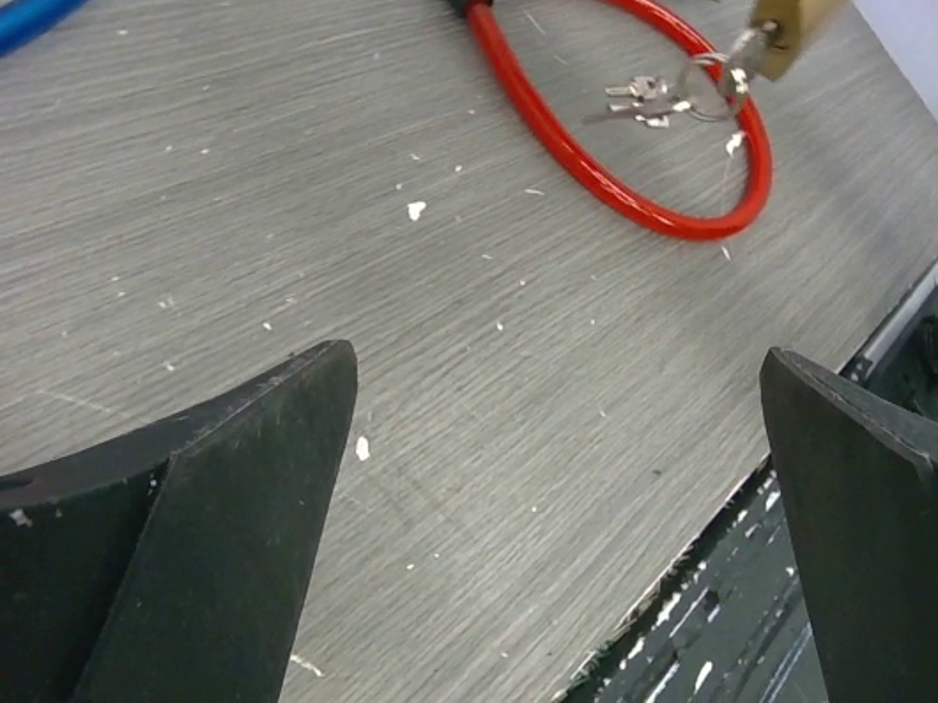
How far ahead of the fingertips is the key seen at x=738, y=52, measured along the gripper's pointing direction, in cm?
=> Roughly 4.1 centimeters.
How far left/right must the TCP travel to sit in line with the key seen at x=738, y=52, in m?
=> Maybe 0.036 meters to the right.
